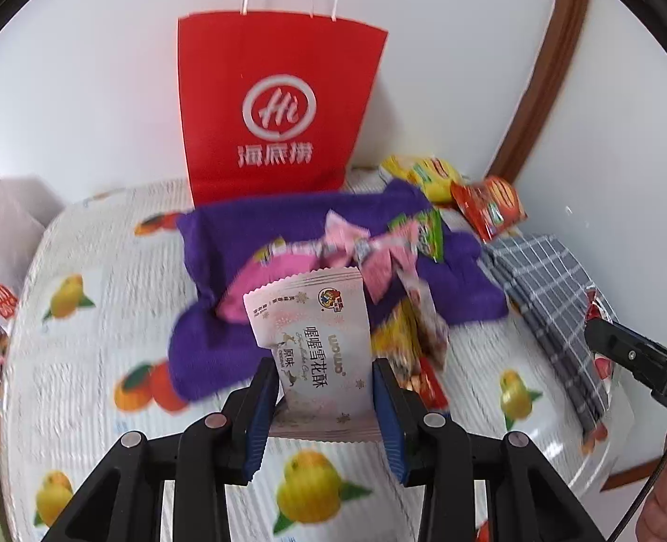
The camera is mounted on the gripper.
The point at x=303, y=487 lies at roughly 17.9 centimetres from the camera.
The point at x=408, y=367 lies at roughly 22.0 centimetres from the camera.
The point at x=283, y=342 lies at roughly 10.4 centimetres from the camera.
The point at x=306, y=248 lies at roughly 26.3 centimetres from the camera.
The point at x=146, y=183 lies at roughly 40.4 centimetres from the camera.
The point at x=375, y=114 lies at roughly 46.7 centimetres from the camera.
